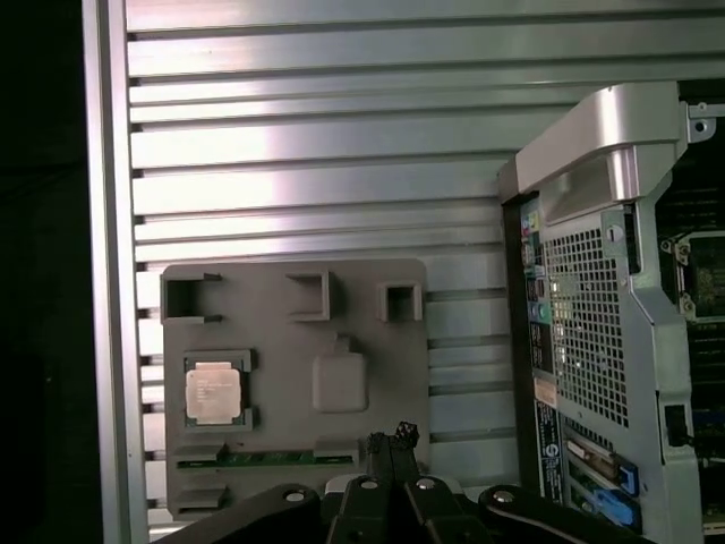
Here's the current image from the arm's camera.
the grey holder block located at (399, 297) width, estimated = 34 mm
